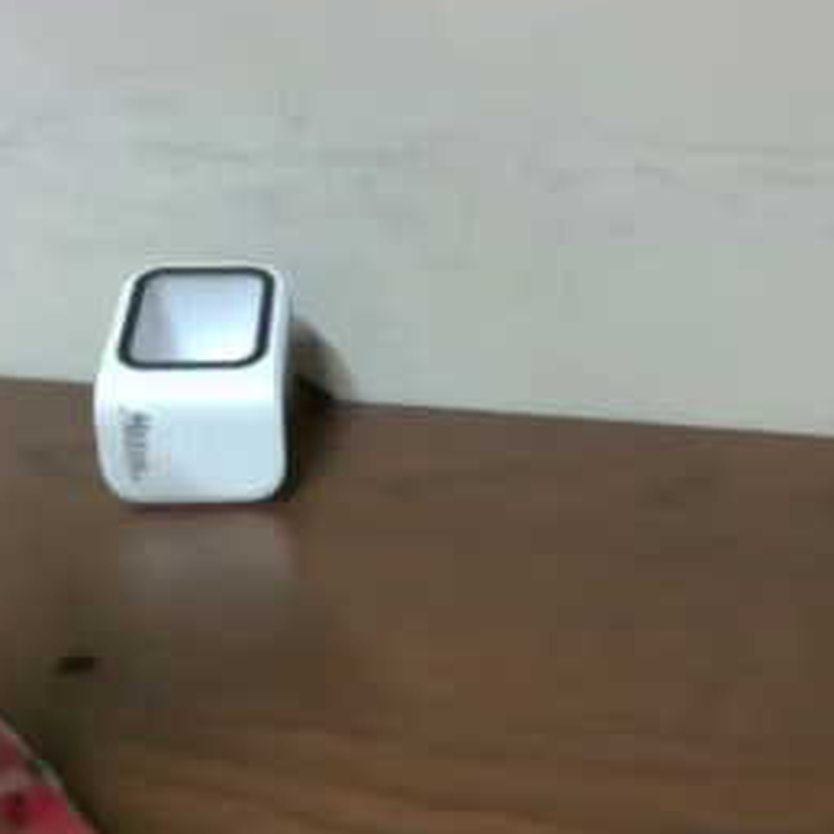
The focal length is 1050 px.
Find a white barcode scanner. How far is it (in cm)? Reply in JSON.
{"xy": [191, 384], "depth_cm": 47.8}
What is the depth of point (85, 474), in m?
0.532
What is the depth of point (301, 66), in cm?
53.2
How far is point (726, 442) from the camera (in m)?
0.580
